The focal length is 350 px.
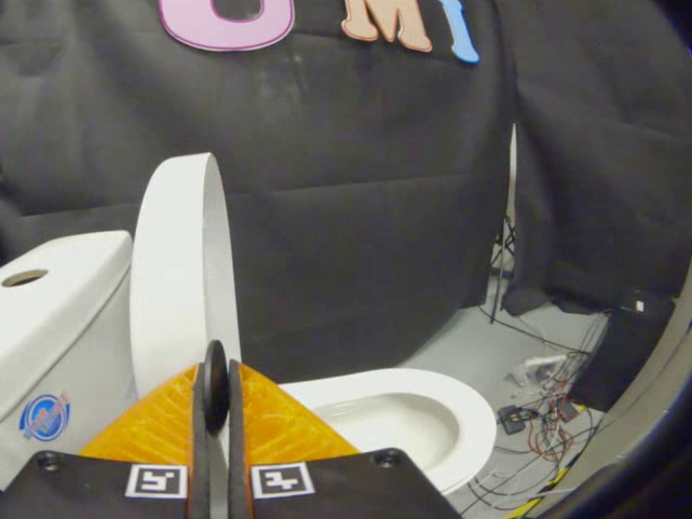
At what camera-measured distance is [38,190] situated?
40.7cm

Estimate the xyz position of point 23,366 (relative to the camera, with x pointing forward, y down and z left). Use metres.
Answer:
(0.130, 0.079, 0.173)

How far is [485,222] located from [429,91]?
54.9 cm

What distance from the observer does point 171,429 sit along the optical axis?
84mm

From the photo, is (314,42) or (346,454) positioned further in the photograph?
(314,42)

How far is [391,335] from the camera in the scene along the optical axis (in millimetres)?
1045

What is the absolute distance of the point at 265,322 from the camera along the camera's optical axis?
767 millimetres

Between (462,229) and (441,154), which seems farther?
(462,229)

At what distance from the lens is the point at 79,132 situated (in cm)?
43.3

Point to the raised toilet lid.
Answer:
[179,262]

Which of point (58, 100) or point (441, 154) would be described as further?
point (441, 154)

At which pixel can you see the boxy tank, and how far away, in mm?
(2,331), 131 mm

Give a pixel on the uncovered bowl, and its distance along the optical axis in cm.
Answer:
(402, 419), 52.5 cm

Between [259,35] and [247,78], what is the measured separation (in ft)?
0.379

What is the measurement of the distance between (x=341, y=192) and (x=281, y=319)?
0.353 metres

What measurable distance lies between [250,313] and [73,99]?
2.000 feet

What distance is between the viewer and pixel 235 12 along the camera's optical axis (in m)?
0.510

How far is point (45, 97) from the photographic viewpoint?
1.218ft

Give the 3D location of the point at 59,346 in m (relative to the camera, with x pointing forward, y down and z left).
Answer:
(0.171, 0.074, 0.181)

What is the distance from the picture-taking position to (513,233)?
1.630 meters
